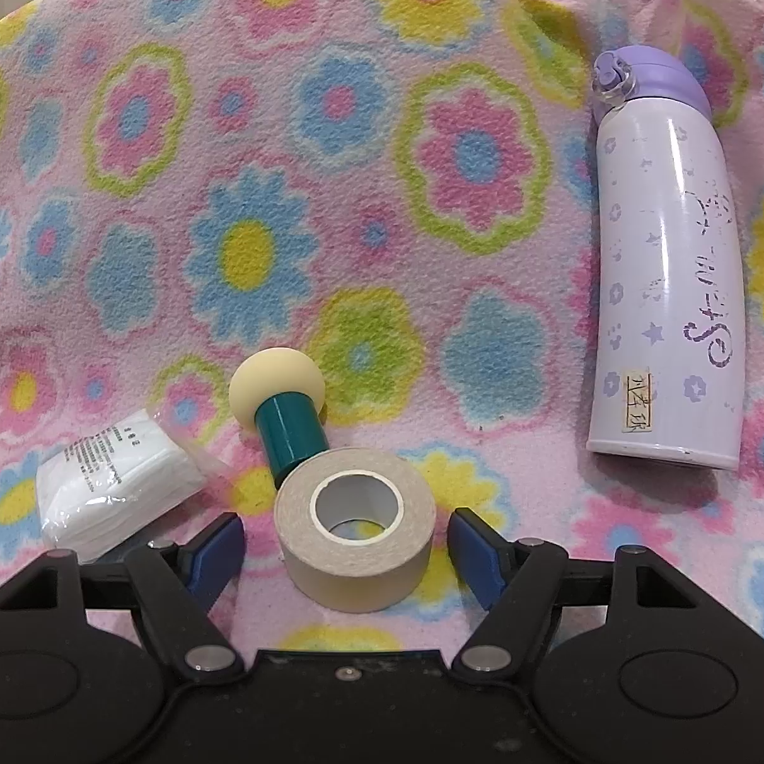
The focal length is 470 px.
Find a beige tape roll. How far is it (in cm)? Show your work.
Location: (340, 486)
Opposite edges: (274, 515), (430, 543)
Apparent size = √((430 - 274)² + (543 - 515)²) = 158 px
True size ≈ 4.5 cm
Distance = focal length × true size / apparent size = 470 × 4.5 / 158 = 13.4 cm
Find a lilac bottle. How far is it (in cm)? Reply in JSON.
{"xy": [670, 376], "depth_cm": 12.7}
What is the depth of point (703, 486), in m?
0.145
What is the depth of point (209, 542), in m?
0.114
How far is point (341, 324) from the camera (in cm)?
19.2
